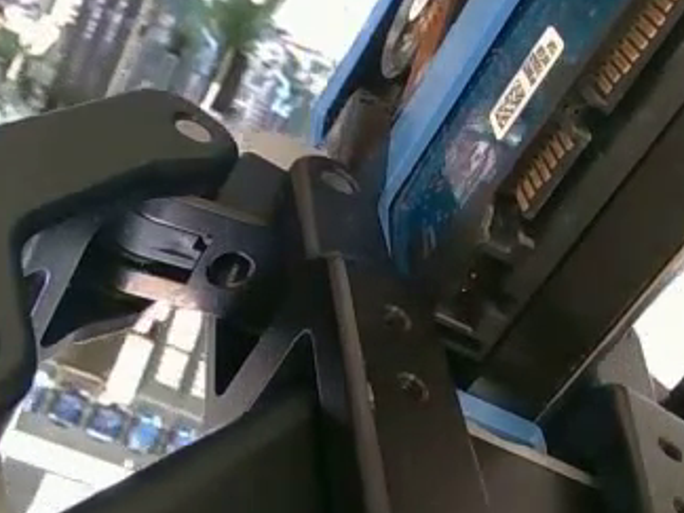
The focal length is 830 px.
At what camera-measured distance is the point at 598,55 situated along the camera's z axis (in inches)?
3.51

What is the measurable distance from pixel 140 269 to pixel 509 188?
0.149 feet

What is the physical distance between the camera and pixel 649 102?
0.283ft

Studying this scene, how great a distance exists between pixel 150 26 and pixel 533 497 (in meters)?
0.395

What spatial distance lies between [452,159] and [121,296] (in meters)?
0.046

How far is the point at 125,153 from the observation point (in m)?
0.096

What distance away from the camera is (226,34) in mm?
435

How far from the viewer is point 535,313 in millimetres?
100

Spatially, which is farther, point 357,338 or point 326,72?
point 326,72

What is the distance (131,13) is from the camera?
1.417 ft

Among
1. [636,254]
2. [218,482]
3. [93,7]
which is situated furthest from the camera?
[93,7]

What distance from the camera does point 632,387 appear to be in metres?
0.107

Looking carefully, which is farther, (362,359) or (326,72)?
(326,72)

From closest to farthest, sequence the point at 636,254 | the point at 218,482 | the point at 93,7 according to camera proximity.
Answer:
the point at 218,482
the point at 636,254
the point at 93,7

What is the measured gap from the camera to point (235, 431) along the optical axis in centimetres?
7.9

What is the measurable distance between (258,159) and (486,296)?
0.123ft

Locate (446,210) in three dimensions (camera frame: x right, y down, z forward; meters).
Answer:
(0.014, -0.006, 0.109)

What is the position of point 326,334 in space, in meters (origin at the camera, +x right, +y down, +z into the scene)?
(-0.001, 0.008, 0.087)

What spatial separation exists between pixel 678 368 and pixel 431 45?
19.59 inches

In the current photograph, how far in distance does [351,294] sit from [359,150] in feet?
0.170

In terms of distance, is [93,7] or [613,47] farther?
[93,7]

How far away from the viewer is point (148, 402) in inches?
17.46

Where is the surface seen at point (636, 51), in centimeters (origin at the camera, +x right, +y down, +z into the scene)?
(3.2, -2.2, 8.7)
